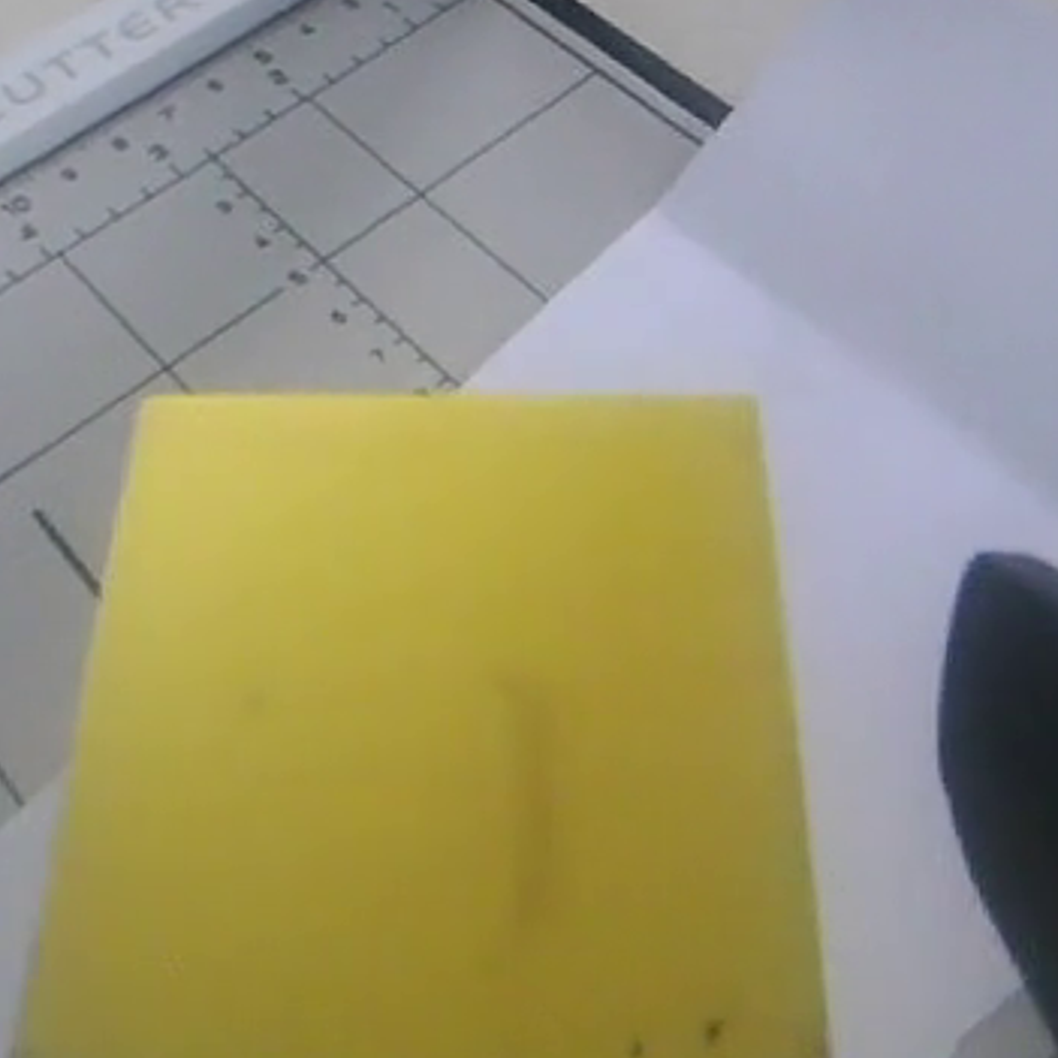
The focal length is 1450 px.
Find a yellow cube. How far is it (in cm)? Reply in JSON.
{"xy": [435, 836], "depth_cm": 11.5}
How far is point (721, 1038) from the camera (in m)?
0.106
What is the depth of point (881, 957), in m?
0.164
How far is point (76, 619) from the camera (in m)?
0.195
